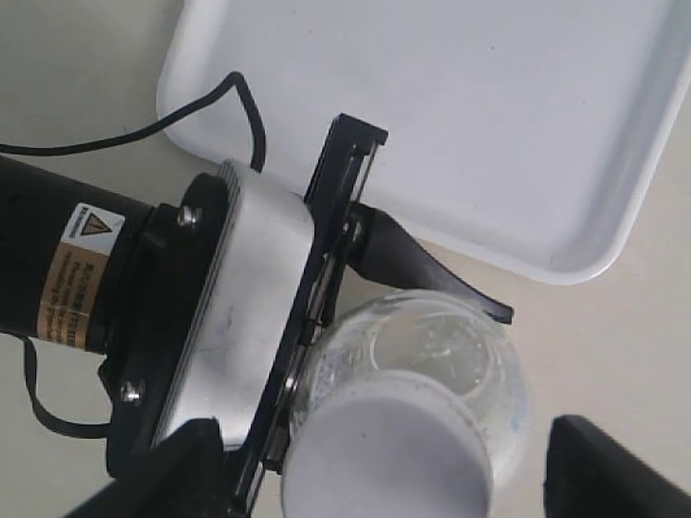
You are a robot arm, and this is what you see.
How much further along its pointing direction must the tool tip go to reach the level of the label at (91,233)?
About 0.098 m
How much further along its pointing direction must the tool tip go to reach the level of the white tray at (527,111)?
About 0.246 m
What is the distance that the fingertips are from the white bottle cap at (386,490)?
About 0.004 m
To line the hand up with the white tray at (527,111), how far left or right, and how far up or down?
0.079 m to the right / 0.043 m up
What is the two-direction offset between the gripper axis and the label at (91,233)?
0.092 m to the left / 0.018 m up
